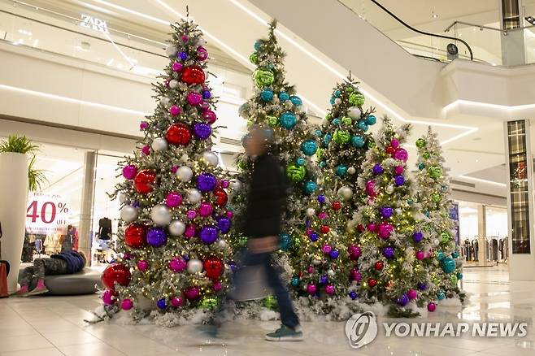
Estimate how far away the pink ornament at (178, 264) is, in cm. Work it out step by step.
Endpoints: (168, 264), (186, 264)
Real span ≈ 17.0 cm
Apparent span = 186 - 168 = 18 px
Focal length ≈ 450 px
Depth = focal length * real span / apparent span = 450 * 17.0 / 18 = 425.0 cm
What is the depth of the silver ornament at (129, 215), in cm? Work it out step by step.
Endpoints: (120, 213), (137, 213)
Real span ≈ 17.8 cm
Apparent span = 137 - 120 = 17 px
Depth = focal length * real span / apparent span = 450 * 17.8 / 17 = 471.2 cm
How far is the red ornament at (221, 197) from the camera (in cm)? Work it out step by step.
Endpoints: (220, 188), (220, 206)
Real span ≈ 20.2 cm
Apparent span = 206 - 188 = 18 px
Depth = focal length * real span / apparent span = 450 * 20.2 / 18 = 505.0 cm
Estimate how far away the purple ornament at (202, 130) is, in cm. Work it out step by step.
Endpoints: (193, 130), (211, 130)
Real span ≈ 20.5 cm
Apparent span = 211 - 193 = 18 px
Depth = focal length * real span / apparent span = 450 * 20.5 / 18 = 512.5 cm
